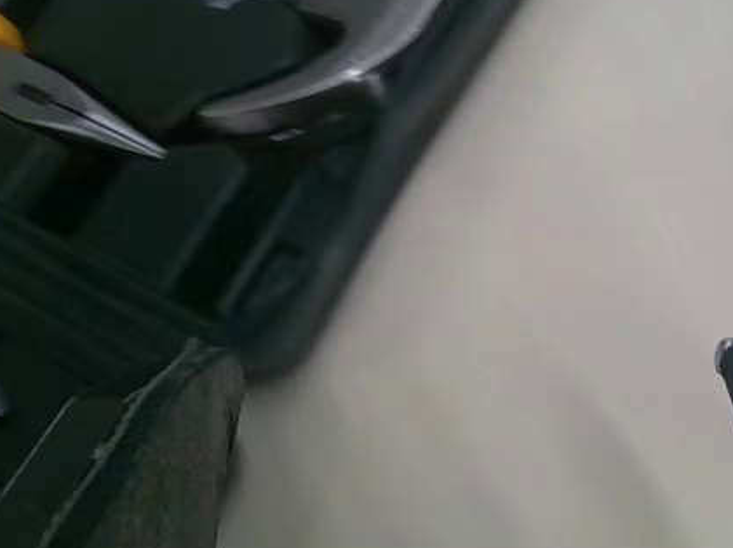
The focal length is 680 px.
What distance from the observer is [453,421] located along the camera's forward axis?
6.25 inches

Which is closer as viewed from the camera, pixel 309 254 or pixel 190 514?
pixel 190 514

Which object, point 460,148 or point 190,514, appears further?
point 460,148

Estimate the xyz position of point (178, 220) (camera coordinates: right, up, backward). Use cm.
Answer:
(-4.6, 1.3, -17.2)

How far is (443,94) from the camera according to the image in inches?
6.74

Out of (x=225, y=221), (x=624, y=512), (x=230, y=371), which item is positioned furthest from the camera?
(x=225, y=221)

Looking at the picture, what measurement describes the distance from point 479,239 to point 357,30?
0.206 feet

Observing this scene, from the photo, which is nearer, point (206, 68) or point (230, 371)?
point (230, 371)

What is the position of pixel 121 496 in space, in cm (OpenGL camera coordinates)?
(-2.2, -2.0, -6.2)

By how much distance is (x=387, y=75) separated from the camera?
0.573ft

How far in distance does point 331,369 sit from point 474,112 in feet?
0.272

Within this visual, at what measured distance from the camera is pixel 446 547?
0.148 metres

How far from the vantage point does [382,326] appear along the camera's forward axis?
0.568 feet

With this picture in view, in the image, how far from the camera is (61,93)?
0.650ft

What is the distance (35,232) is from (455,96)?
0.363 ft

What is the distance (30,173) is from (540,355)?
139mm

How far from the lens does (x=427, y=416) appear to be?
161mm

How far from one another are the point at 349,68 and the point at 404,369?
7.6 centimetres

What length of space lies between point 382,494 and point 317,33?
0.391 feet

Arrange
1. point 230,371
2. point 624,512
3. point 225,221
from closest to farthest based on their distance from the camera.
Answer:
1. point 230,371
2. point 624,512
3. point 225,221

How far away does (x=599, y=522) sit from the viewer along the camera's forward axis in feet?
0.461

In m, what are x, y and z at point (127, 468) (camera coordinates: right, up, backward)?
(-0.022, -0.018, -0.064)

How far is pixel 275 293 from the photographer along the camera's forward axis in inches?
6.31
